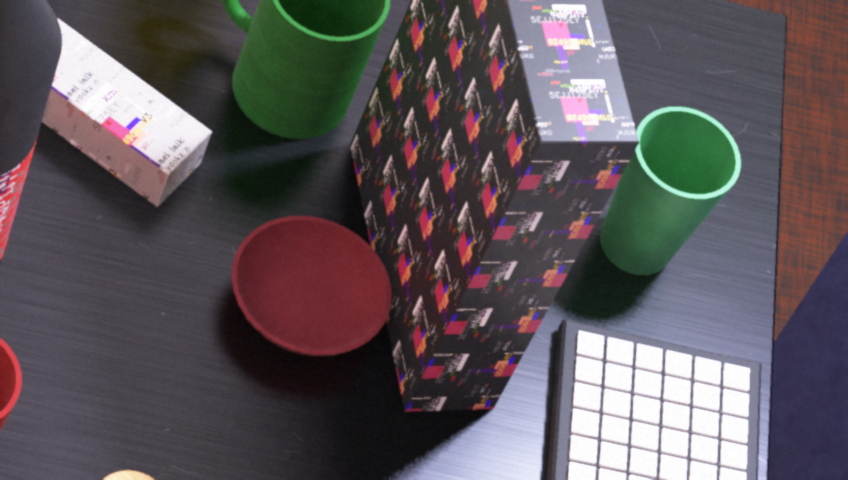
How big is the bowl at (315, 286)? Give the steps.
Physical size ≈ 9.7 cm
Opposite edges: (233, 286), (390, 286)
Size in the image = 390 − 233 = 157 px
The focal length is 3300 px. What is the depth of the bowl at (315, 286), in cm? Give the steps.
Distance from the camera = focal length × physical size / size in the image = 3300 × 9.7 / 157 = 203.9 cm
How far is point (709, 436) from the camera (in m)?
2.019
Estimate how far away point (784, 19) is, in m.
2.244
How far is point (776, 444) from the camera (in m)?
2.513
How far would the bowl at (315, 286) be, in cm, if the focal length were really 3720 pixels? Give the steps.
Distance from the camera = focal length × physical size / size in the image = 3720 × 9.7 / 157 = 229.8 cm
